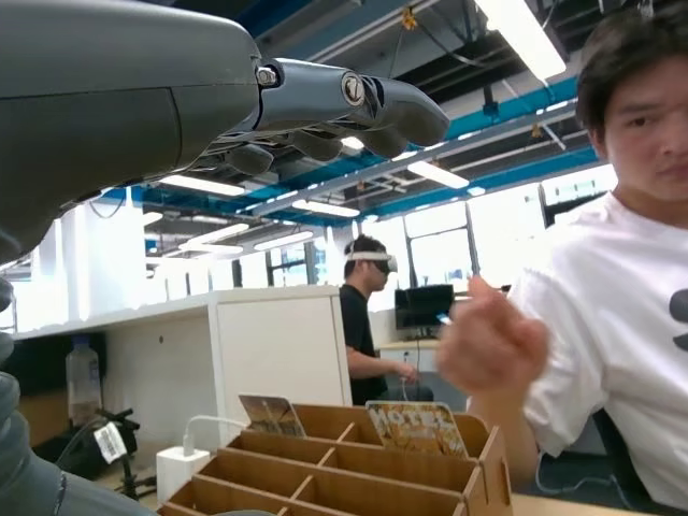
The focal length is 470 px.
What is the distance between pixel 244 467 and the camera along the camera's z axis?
1.031 ft

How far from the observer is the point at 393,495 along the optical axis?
24.5cm

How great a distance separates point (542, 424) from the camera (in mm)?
595

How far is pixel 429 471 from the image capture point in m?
0.26

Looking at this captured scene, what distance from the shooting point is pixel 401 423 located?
0.27 metres

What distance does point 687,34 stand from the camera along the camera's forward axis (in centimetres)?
53.7

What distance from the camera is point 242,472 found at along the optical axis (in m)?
0.32
